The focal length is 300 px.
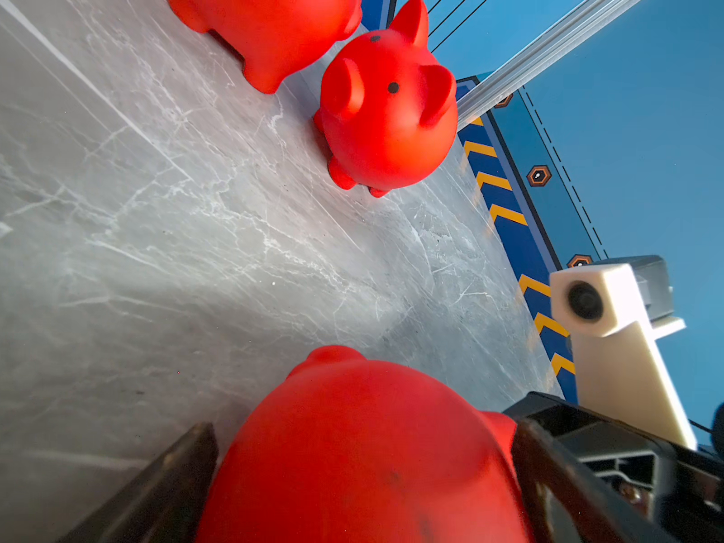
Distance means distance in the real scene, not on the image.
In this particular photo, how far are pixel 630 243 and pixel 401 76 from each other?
60.7cm

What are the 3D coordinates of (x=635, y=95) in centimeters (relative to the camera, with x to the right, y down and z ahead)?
(50.9, -30.7, 55.2)

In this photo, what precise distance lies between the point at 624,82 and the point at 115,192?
79.8cm

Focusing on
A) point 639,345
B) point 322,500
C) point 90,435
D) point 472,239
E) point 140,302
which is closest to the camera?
point 322,500

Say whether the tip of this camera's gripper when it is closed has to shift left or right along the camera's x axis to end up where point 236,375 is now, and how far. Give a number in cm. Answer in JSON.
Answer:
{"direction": "left", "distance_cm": 5.8}

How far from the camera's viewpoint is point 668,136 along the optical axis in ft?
1.726

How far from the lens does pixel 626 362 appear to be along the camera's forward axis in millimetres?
152

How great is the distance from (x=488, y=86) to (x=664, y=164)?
0.362 m

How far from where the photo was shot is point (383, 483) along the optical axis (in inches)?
2.69

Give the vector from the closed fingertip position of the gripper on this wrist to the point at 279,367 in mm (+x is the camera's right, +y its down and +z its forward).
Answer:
(-44, -3, 61)

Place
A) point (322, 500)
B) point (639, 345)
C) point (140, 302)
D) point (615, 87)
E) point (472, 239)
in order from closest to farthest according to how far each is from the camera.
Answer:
point (322, 500)
point (140, 302)
point (639, 345)
point (472, 239)
point (615, 87)

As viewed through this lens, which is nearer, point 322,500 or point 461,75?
point 322,500

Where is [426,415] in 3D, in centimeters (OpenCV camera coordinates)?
(1.7, 3.7, 8.3)

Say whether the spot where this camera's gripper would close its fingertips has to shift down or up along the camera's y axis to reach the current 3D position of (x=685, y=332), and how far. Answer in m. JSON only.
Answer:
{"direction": "down", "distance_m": 0.049}

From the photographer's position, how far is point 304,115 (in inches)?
9.86

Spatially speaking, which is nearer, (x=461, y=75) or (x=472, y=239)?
(x=472, y=239)

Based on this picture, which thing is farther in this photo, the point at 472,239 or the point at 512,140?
the point at 512,140

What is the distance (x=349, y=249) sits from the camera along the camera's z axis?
0.233 meters

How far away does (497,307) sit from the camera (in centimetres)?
45.5

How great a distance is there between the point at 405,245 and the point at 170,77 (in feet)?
0.706

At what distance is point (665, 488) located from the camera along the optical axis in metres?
0.124

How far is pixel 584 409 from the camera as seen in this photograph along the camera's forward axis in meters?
0.164

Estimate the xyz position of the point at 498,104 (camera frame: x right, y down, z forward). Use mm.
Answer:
(318, -364, 695)

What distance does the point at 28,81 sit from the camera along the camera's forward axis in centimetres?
11.9

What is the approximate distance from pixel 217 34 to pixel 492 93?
2.134ft

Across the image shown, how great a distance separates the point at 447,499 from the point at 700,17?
83.3 cm

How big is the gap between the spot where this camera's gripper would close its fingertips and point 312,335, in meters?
0.090
